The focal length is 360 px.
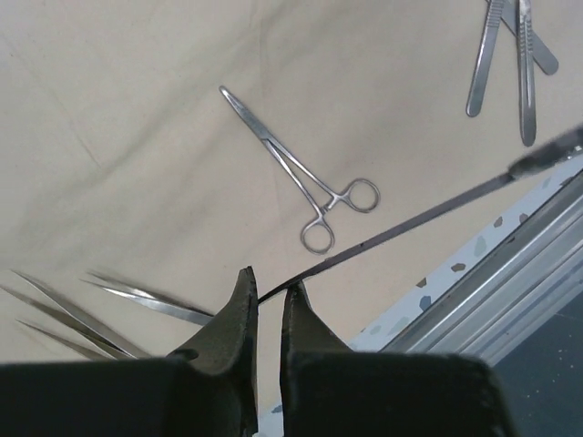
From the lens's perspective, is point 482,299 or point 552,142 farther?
point 482,299

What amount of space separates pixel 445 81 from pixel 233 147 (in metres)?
0.159

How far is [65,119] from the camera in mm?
219

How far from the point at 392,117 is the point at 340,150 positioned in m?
0.044

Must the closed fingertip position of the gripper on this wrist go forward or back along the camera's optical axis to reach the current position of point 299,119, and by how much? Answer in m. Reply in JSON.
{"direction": "forward", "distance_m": 0.096}

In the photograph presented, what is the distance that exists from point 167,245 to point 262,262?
7.1cm

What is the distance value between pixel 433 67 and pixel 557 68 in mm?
102

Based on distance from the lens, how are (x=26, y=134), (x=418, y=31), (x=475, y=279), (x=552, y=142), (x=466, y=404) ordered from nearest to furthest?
(x=466, y=404), (x=26, y=134), (x=418, y=31), (x=552, y=142), (x=475, y=279)

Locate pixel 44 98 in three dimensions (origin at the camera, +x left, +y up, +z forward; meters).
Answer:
(0.154, 0.075, 0.213)

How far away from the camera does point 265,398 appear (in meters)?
0.047

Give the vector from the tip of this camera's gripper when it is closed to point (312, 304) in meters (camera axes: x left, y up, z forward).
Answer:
(-0.021, -0.045, 0.147)

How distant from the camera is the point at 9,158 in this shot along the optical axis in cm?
22.0

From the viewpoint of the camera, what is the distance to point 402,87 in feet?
0.817

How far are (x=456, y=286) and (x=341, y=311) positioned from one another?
110mm

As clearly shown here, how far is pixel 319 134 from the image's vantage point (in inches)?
9.83

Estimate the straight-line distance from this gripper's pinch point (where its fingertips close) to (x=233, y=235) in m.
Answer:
0.122

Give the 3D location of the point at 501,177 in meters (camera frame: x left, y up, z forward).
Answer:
(-0.167, 0.036, 0.288)

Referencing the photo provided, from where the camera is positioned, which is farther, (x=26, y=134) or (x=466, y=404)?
(x=26, y=134)

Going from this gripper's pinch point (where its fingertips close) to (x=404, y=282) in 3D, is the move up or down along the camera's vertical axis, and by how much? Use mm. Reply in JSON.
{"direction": "down", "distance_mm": 28}

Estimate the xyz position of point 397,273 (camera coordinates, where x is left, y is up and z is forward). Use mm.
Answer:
(-85, -44, 300)

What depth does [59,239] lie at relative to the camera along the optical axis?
24.2cm

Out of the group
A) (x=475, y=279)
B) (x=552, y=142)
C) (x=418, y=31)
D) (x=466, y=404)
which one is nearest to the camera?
(x=466, y=404)

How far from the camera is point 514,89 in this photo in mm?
265

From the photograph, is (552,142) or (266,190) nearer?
(266,190)

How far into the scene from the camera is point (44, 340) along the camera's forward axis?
264 mm

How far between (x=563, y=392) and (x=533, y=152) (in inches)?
11.14

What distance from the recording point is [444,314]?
327mm
